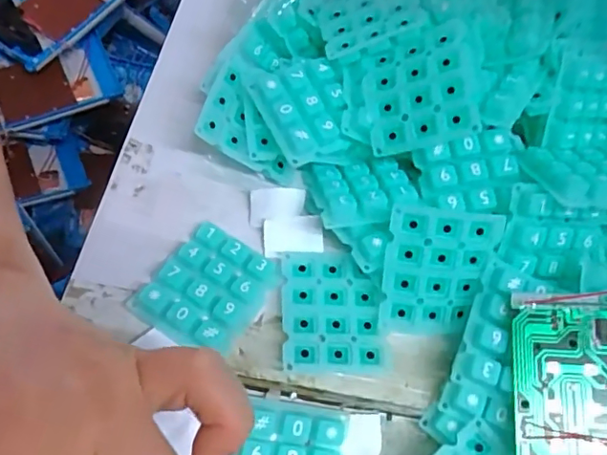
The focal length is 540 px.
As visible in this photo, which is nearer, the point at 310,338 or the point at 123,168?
the point at 310,338

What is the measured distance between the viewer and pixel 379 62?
0.271 meters

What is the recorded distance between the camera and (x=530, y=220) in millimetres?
253

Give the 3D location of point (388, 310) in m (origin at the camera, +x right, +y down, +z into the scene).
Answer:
(0.039, 0.038, 0.252)

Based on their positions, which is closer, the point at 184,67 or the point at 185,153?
the point at 185,153

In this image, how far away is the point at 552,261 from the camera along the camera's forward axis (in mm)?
255

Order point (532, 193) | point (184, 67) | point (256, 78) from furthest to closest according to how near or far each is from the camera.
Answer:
point (184, 67) > point (256, 78) > point (532, 193)

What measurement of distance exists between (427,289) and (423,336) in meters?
0.024

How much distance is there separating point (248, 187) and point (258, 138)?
29mm

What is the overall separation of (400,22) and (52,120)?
44.4 cm

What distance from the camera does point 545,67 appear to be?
10.70 inches

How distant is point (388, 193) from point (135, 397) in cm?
15.4

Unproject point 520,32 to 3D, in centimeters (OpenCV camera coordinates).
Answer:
(10.7, -9.6, 26.9)

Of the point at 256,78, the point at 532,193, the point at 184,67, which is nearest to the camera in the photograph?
the point at 532,193

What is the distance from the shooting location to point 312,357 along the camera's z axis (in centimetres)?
24.4

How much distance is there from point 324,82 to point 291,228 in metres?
0.077

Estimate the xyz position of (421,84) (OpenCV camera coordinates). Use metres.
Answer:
(0.056, -0.068, 0.259)

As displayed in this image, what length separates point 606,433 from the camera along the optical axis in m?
0.213

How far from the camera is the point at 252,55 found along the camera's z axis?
0.293 metres

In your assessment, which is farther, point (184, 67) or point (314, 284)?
point (184, 67)

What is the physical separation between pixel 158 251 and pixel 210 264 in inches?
1.08

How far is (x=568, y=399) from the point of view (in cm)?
21.9

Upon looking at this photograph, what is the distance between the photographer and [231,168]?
0.293 m
